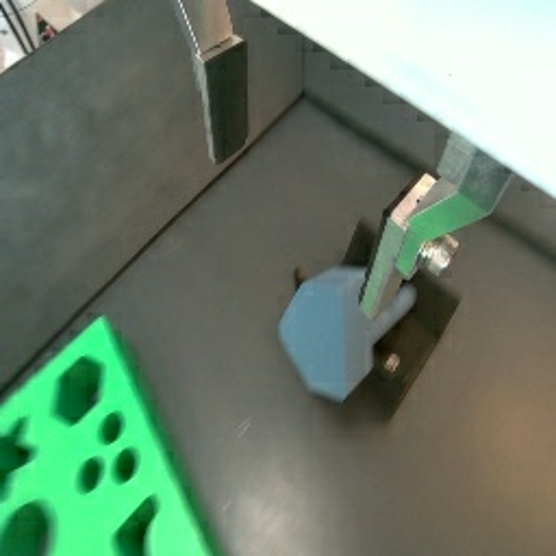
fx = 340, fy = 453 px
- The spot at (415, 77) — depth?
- approx. 7.1 centimeters
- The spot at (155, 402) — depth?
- approx. 36.5 centimeters
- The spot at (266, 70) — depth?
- approx. 50.7 centimeters
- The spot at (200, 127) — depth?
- approx. 47.2 centimeters
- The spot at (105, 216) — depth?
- approx. 43.0 centimeters
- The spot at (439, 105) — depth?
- approx. 7.0 centimeters
